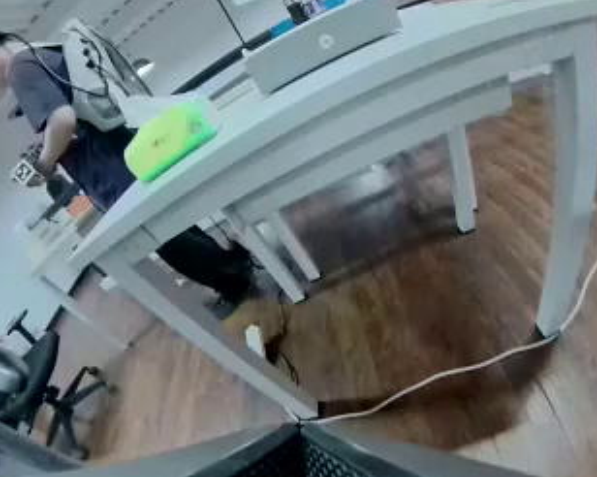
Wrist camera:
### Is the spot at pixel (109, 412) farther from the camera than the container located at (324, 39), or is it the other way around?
spot at pixel (109, 412)

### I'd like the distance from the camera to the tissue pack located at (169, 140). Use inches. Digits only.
15.1

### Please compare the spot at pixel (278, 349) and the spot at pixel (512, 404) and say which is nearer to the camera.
spot at pixel (512, 404)

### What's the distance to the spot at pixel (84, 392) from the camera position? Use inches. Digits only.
53.2

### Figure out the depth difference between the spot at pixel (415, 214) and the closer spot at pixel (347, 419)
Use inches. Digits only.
21.2

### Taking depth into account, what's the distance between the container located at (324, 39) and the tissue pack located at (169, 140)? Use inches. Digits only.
10.5

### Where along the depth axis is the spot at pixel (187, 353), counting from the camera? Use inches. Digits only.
52.7

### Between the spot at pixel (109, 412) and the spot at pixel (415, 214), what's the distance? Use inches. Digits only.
75.1

